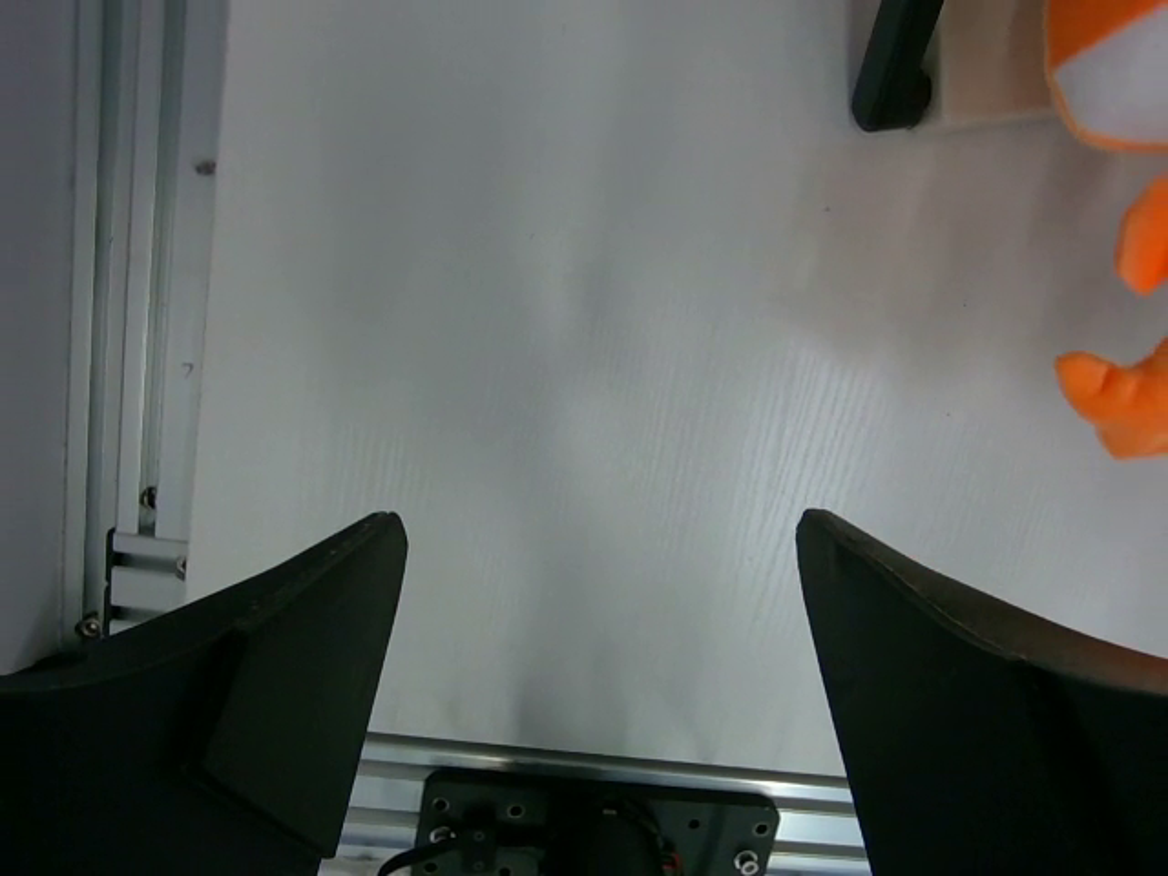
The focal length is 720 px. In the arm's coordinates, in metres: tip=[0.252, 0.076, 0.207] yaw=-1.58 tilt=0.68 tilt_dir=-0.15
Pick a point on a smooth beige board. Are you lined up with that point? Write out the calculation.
Smooth beige board: at (577, 291)
Spot straight below the gripper: (556, 401)
Gap right in the picture ≈ 0.011 m
Gap up in the picture ≈ 0.051 m
Picture right, in the arm's axes = (cos(yaw), sin(yaw)) = (cos(-1.58), sin(-1.58)) = (-0.009, -1.000)
Picture up, in the arm's axes = (-sin(yaw), cos(yaw)) = (1.000, -0.009)
Move = gap right * picture right + gap up * picture up = 0.011 * (-0.009, -1.000) + 0.051 * (1.000, -0.009) = (0.051, -0.011) m
Target = tip + move = (0.252, 0.076) + (0.051, -0.011) = (0.303, 0.065) m
Distance to move = sqrt(0.051^2 + (-0.011)^2) = 0.052 m
Lined up (within 0.02 m)? 0.052 >= 0.02, so no
